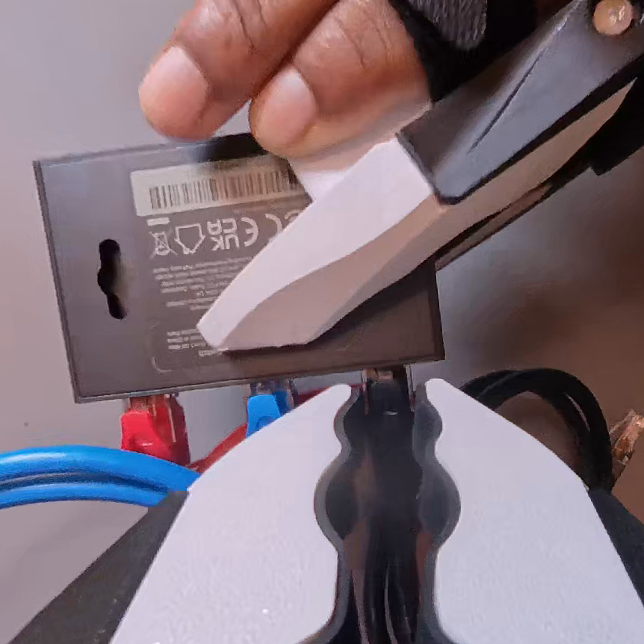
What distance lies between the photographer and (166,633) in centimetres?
6.8

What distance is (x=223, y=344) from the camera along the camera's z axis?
127 millimetres

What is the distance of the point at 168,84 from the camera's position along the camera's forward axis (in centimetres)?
12.1

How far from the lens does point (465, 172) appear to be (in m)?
0.103

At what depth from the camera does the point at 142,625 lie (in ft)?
0.228

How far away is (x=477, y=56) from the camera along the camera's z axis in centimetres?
10.4

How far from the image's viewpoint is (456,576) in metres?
0.073

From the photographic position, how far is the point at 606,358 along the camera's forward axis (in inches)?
9.34

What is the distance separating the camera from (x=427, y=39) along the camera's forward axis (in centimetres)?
10.4
